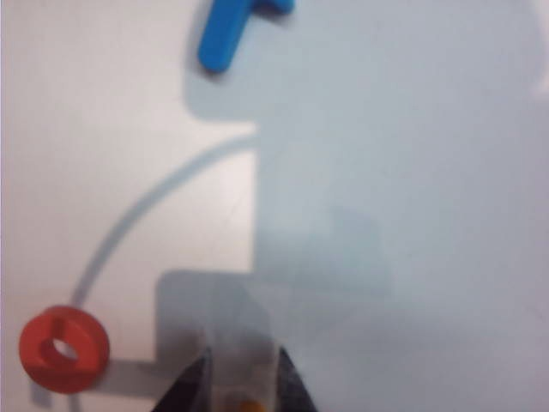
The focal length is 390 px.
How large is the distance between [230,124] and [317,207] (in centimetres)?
2.9

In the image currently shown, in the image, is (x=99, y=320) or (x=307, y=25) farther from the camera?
(x=99, y=320)

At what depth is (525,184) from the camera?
87 mm

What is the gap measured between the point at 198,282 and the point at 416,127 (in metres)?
0.07

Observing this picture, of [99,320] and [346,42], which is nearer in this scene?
[346,42]

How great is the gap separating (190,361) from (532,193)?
95 millimetres

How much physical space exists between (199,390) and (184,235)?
37 mm

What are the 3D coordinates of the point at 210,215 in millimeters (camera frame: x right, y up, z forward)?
(-17, -3, 99)

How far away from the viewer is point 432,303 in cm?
9.5

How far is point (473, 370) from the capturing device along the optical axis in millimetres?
97

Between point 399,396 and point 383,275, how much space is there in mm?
33

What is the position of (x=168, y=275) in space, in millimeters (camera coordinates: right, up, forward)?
(-29, -19, 103)

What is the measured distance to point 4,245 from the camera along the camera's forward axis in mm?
108

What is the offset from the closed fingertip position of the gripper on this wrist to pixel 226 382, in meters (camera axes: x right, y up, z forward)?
(-0.006, -0.011, 0.011)

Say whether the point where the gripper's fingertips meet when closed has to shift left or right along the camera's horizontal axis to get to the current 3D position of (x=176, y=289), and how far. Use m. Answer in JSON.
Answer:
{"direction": "left", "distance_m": 0.018}

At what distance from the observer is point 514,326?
0.308ft

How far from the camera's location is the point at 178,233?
101 mm

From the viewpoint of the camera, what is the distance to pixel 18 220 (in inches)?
4.17

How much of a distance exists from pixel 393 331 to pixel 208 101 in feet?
0.24

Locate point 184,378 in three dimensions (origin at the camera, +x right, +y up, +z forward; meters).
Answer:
(-0.020, -0.037, 0.083)

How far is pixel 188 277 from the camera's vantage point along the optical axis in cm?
10.3

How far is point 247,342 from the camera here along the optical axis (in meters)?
0.10

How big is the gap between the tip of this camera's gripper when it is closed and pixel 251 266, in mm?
22
